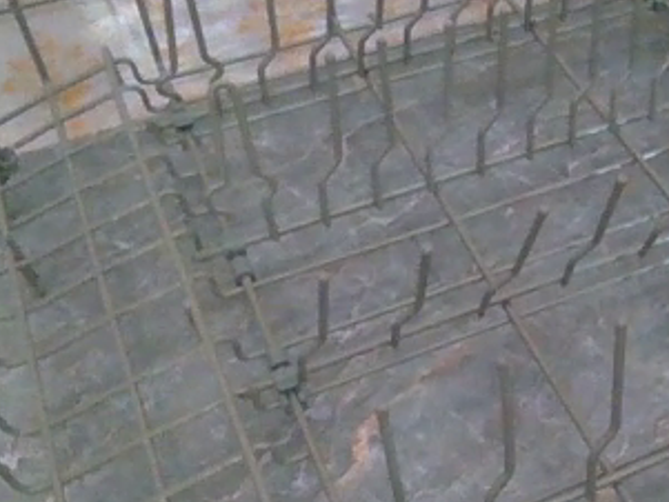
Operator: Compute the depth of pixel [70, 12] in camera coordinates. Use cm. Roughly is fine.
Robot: It's about 53 centimeters away.
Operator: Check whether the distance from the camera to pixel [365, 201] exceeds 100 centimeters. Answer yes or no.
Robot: No.
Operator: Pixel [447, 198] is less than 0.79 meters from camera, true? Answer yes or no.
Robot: Yes.
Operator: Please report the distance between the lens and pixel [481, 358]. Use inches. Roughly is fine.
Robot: Pixel [481, 358] sits about 17 inches away.
